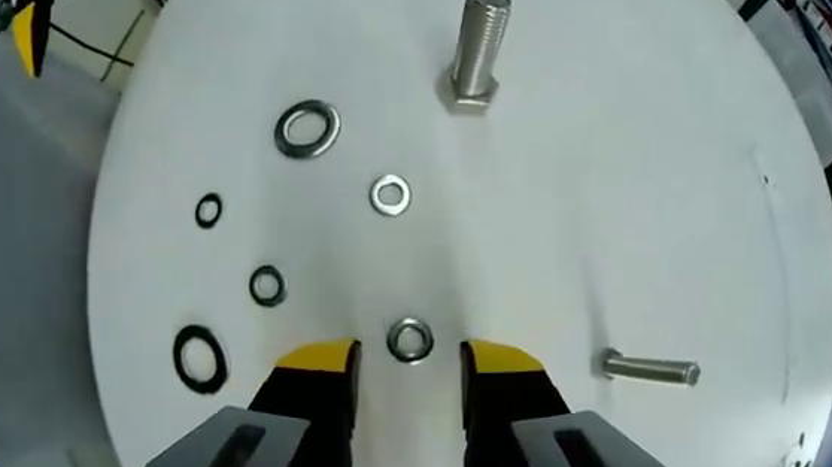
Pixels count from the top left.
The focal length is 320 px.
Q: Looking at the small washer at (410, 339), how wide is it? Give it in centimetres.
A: 1.9
